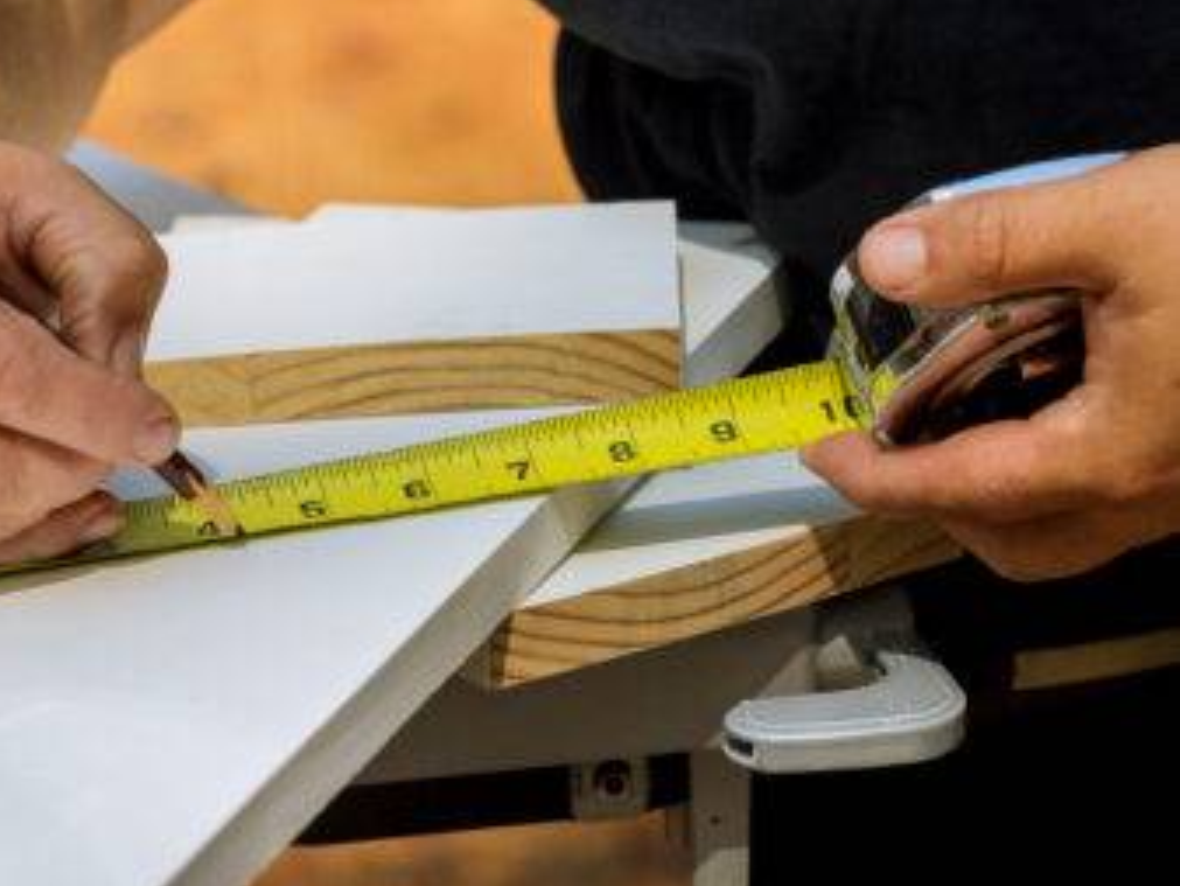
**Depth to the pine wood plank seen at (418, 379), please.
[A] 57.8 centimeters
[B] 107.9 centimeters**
[B] 107.9 centimeters

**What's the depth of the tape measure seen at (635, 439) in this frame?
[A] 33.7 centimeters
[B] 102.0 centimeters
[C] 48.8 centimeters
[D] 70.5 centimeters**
[B] 102.0 centimeters

